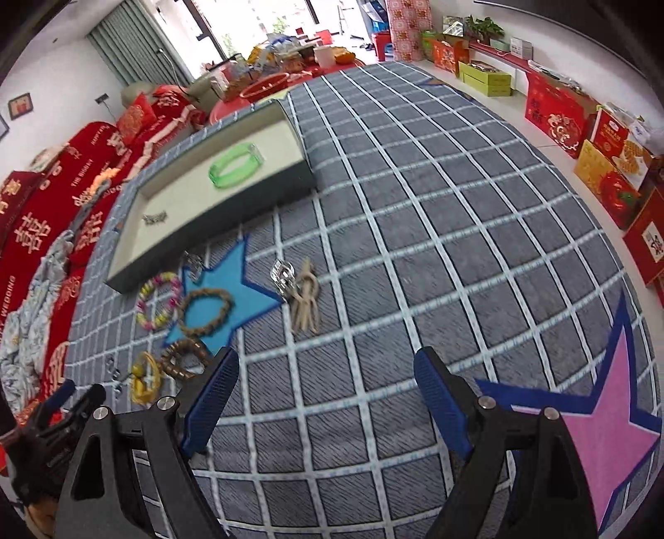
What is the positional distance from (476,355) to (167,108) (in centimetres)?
242.0

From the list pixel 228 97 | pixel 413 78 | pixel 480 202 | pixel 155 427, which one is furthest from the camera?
pixel 228 97

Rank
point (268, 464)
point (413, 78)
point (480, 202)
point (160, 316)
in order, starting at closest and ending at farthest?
1. point (268, 464)
2. point (480, 202)
3. point (160, 316)
4. point (413, 78)

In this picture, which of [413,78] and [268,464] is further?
[413,78]

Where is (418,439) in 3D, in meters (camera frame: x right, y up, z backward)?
(0.052, -0.087, -0.116)

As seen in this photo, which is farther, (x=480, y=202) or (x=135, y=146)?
(x=135, y=146)

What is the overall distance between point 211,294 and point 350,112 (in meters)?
0.289

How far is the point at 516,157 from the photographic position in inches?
6.98

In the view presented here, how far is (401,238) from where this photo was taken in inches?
7.05

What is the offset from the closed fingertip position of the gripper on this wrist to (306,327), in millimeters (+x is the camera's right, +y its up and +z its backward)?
(-14, 7, -41)

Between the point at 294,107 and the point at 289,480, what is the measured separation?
1.562 ft

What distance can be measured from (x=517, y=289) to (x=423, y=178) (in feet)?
0.401

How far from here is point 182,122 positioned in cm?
150.6

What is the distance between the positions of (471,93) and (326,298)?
6.315 ft

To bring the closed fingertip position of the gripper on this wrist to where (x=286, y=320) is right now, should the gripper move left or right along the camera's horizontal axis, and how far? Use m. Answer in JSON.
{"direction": "left", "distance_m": 0.028}

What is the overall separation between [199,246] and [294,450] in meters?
0.213

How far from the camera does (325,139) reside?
0.267 meters

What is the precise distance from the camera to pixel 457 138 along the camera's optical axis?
21.1 centimetres

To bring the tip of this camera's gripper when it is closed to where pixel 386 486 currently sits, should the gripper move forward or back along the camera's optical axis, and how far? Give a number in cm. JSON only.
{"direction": "back", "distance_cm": 2.2}

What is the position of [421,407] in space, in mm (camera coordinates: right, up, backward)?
(54, -70, -125)

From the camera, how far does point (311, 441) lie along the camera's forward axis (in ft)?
0.439

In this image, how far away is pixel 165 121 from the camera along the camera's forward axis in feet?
4.496

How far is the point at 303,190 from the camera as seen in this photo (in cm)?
22.7

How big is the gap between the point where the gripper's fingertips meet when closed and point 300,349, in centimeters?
4.0

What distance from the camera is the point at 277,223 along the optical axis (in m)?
0.223

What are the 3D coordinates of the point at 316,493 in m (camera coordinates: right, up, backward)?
(-0.005, -0.127, -0.115)

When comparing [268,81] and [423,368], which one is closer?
[423,368]
